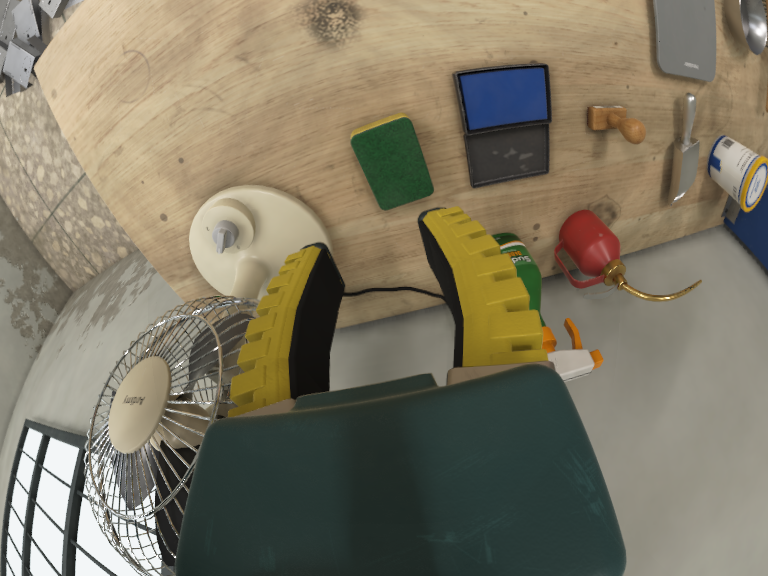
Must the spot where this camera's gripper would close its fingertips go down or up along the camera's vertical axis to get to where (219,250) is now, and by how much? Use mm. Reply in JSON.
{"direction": "up", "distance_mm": 29}

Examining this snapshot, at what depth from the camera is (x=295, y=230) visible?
35.2 cm

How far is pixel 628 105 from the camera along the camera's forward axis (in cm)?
25.6

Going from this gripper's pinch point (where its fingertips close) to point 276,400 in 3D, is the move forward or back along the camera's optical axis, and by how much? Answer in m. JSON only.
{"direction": "back", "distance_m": 0.069}

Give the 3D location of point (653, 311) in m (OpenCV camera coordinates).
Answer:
(0.451, 0.039, 0.360)

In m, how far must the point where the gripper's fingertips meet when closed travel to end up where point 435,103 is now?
0.234

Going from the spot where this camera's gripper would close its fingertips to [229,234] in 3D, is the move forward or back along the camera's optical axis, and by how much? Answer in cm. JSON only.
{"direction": "forward", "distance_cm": 17.2}

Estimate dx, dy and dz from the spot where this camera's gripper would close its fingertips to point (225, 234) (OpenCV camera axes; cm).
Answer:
(-17.6, -4.6, 16.3)

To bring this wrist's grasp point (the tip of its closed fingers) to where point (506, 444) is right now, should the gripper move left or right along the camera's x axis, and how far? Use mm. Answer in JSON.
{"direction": "right", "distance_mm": 20}

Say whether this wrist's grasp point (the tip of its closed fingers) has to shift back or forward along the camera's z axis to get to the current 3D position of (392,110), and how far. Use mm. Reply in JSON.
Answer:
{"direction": "forward", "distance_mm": 140}

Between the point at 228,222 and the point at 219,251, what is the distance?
1.39 inches

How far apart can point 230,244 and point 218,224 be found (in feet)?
0.092

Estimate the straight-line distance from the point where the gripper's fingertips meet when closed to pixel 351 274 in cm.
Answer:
30.3

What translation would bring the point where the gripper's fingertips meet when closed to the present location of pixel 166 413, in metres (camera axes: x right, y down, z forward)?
(-0.160, 0.108, 0.030)

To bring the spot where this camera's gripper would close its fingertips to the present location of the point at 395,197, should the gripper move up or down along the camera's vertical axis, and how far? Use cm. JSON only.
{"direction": "up", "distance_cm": 8.5}

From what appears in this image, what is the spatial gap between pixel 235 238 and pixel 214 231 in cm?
2.7

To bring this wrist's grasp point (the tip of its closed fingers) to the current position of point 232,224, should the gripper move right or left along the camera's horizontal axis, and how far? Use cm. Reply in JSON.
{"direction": "left", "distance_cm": 17.4}

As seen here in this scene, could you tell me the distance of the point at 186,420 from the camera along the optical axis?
171 millimetres

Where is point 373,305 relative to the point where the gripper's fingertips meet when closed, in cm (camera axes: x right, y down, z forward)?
(-1.5, 4.3, 35.1)

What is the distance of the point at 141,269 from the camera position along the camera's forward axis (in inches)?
43.14
